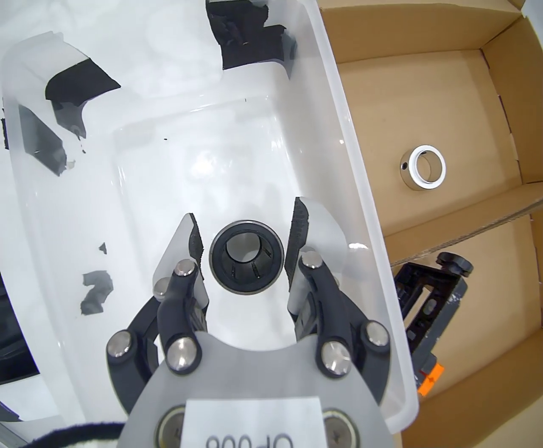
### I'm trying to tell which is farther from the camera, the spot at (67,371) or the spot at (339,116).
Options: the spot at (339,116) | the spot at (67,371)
the spot at (67,371)

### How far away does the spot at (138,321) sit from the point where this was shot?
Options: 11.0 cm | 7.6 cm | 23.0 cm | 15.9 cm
7.6 cm

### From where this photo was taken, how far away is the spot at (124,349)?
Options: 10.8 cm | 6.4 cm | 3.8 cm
6.4 cm

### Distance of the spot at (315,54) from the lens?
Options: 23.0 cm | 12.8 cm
12.8 cm

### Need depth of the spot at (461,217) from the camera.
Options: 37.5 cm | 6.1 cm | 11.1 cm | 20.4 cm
20.4 cm

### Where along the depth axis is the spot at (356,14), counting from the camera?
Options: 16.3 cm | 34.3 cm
16.3 cm

